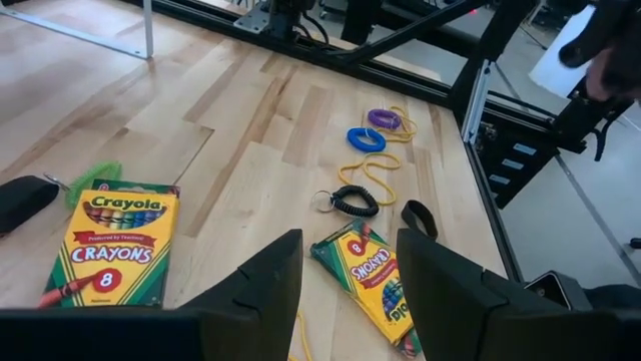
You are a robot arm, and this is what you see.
**Question:** What is the two-direction offset between the gripper axis and the crayon boxes at pixel (114, 241) (centimeters)? Roughly is fine.
**Answer:** left by 17 cm; down by 7 cm

**Question:** From the tips of the fingers, how far forward along the approach axis is the crayon boxes at pixel (114, 241) (centimeters)? Roughly is fine.
**Answer:** ~12 cm

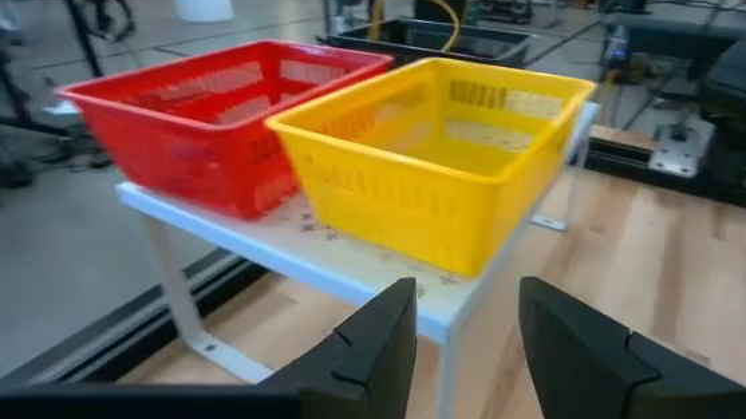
**Question:** From the tips of the fingers, how far forward along the approach axis is the yellow basket at pixel (429, 147) (centimeters)? Roughly is fine.
**Answer:** ~20 cm

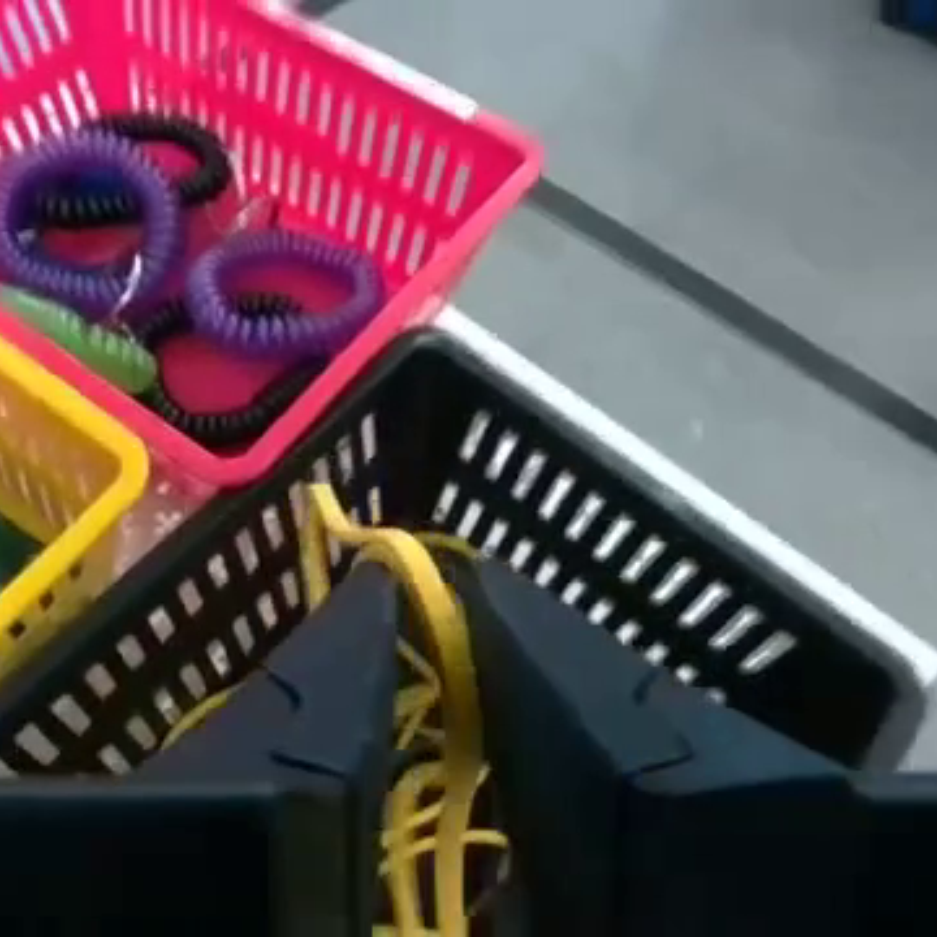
**Question:** From the tips of the fingers, how far forward along the approach axis is the black basket at pixel (636, 573) (centimeters)? Roughly is fine.
**Answer:** ~6 cm

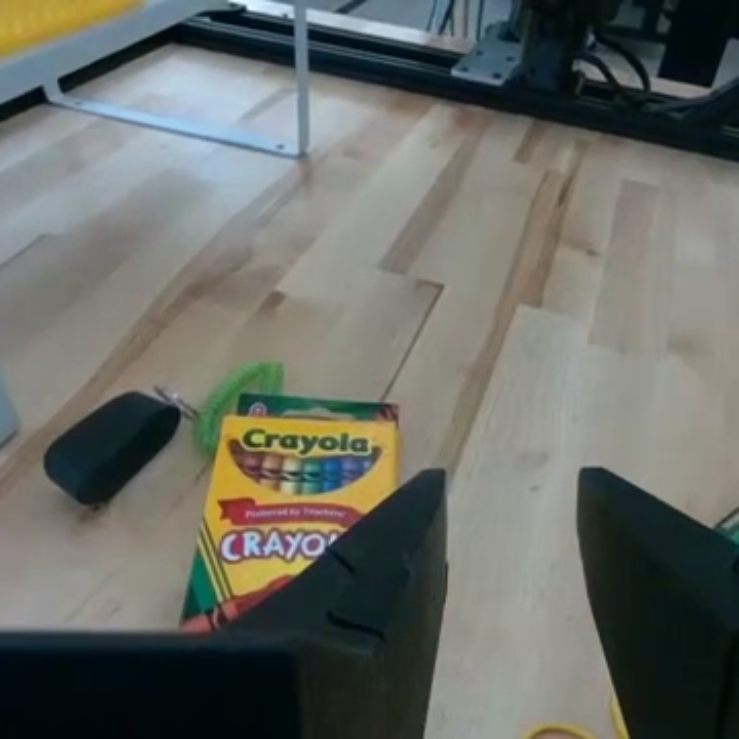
**Question:** From the tips of the fingers, how far forward along the approach axis is the crayon box at pixel (284, 489) (centimeters)? Roughly is fine.
**Answer:** ~13 cm

